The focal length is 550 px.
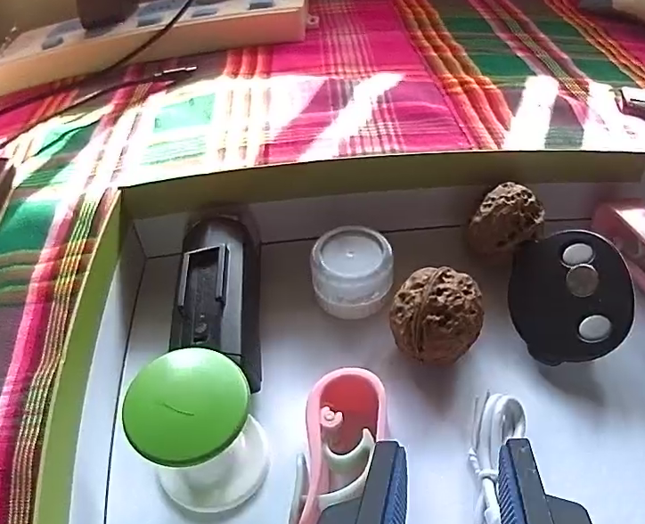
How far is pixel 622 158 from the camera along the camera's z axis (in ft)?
0.61

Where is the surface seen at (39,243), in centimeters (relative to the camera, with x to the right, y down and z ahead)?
(-13.0, -1.1, 22.7)

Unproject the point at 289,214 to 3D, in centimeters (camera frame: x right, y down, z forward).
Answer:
(-1.2, -1.7, 20.2)

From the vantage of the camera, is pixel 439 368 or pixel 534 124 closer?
pixel 439 368

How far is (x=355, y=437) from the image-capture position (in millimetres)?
136

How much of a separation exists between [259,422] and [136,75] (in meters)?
0.28

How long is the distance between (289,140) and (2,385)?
16.8 cm

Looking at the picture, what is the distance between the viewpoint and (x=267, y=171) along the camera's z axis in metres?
0.19

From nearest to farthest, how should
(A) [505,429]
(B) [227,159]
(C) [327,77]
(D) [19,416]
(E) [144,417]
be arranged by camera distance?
1. (E) [144,417]
2. (A) [505,429]
3. (D) [19,416]
4. (B) [227,159]
5. (C) [327,77]

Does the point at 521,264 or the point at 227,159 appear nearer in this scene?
the point at 521,264

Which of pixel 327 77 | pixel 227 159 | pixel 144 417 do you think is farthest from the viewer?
pixel 327 77

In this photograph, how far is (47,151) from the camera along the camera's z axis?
0.29 metres

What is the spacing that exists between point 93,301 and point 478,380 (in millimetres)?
121

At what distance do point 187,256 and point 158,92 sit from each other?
0.614 feet

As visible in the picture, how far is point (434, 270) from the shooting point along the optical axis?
6.37 inches

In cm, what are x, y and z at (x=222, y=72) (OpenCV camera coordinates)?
(-6.7, -11.8, 32.9)

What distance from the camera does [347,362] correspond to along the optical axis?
0.17m

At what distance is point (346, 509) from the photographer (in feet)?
0.31

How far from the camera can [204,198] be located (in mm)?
196

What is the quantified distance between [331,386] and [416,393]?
0.097ft

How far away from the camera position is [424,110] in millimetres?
279

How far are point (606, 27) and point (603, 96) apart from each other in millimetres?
157

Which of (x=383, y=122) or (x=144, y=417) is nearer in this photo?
(x=144, y=417)
